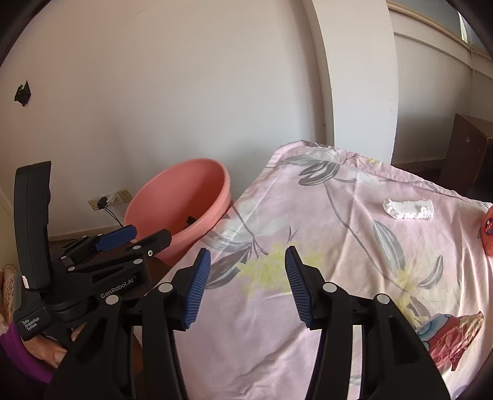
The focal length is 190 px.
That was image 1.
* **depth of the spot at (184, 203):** 44.2 cm.
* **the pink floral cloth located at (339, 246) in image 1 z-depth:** 21.2 cm.
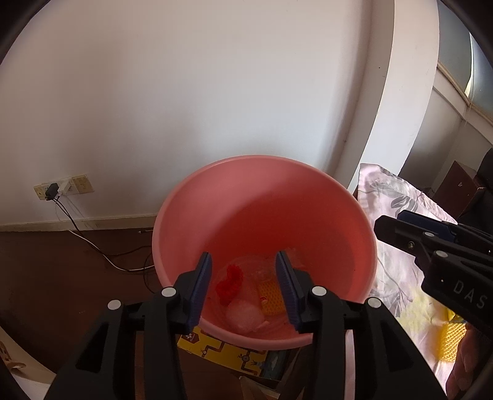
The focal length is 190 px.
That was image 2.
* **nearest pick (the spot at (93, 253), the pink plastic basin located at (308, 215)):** The pink plastic basin located at (308, 215).
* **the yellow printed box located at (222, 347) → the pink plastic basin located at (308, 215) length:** 27.4 cm.
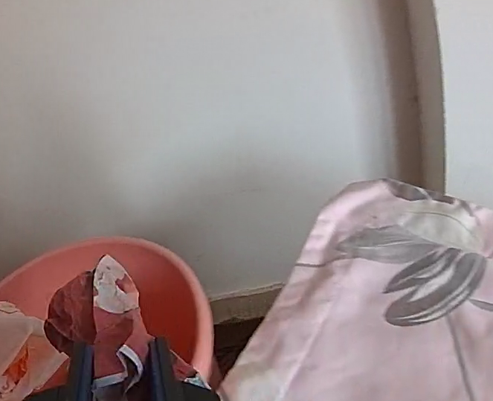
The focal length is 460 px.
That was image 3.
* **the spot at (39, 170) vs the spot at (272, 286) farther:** The spot at (272, 286).
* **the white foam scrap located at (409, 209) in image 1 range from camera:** 19.9 cm.
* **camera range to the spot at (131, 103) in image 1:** 56.7 cm.
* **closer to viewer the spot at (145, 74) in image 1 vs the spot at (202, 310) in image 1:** The spot at (202, 310) in image 1.
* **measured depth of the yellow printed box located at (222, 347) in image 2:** 27.1 cm.
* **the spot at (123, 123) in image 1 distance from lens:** 62.5 cm.
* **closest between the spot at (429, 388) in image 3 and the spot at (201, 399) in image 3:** The spot at (201, 399) in image 3.
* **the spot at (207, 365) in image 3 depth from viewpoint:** 25.2 cm.
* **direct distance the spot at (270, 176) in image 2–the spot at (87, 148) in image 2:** 64.0 cm.
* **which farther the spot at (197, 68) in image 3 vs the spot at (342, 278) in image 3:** The spot at (197, 68) in image 3.
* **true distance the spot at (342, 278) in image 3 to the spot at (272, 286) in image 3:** 56.0 cm.
